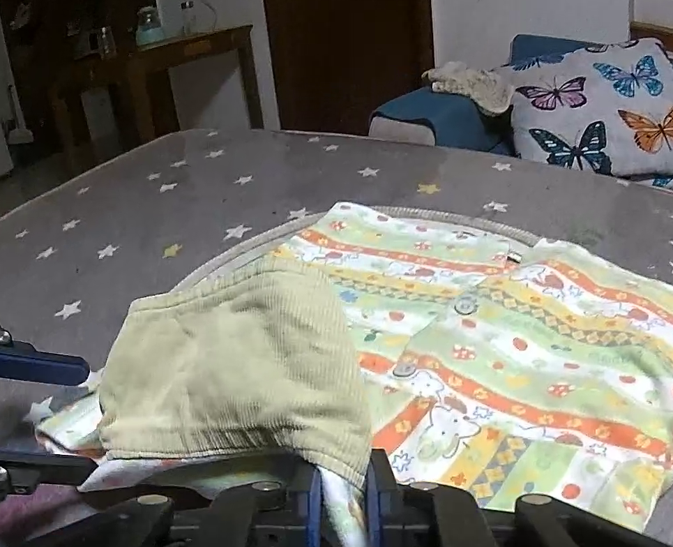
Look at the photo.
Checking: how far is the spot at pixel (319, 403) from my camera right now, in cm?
14 cm.
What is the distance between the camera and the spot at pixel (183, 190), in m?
0.57 m.
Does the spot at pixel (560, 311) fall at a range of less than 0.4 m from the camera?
Yep.
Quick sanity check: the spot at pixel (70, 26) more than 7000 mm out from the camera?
Nope.
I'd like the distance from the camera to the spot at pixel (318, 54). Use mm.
2459 mm.
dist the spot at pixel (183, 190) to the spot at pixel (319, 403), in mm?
482 mm.
